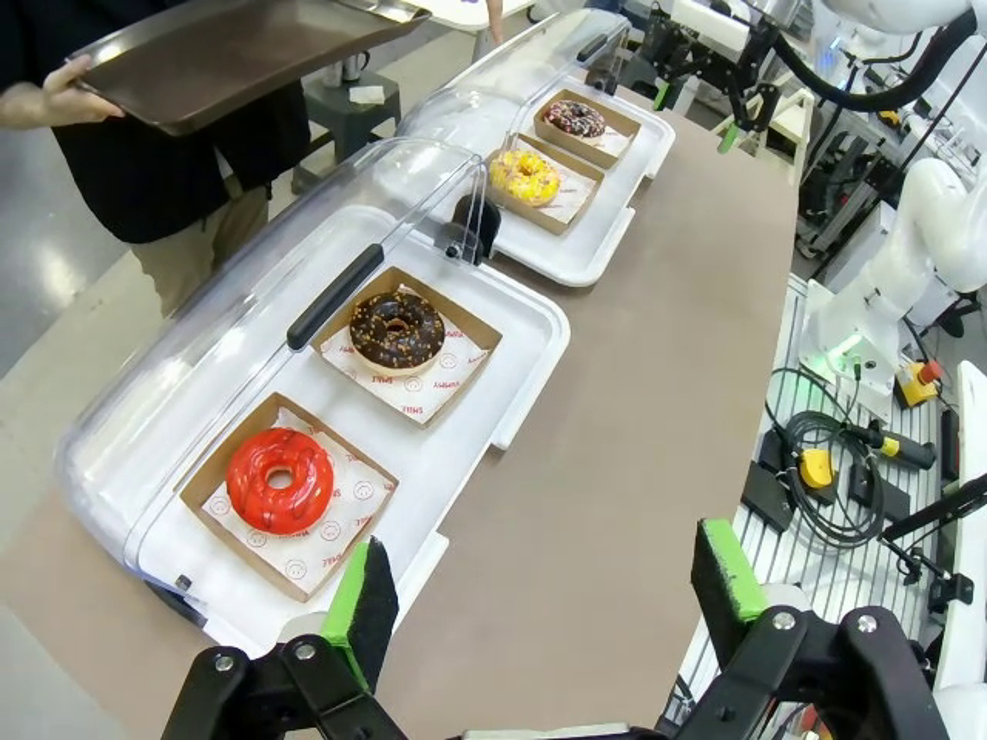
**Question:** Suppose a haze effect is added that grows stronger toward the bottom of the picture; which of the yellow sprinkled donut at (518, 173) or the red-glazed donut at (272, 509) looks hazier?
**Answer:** the red-glazed donut

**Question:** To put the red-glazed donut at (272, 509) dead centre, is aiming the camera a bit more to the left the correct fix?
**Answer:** yes

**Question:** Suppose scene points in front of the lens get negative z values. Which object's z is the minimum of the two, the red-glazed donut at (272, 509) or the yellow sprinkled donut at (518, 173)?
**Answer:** the yellow sprinkled donut

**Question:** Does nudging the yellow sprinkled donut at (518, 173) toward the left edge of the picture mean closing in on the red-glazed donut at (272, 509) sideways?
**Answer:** yes

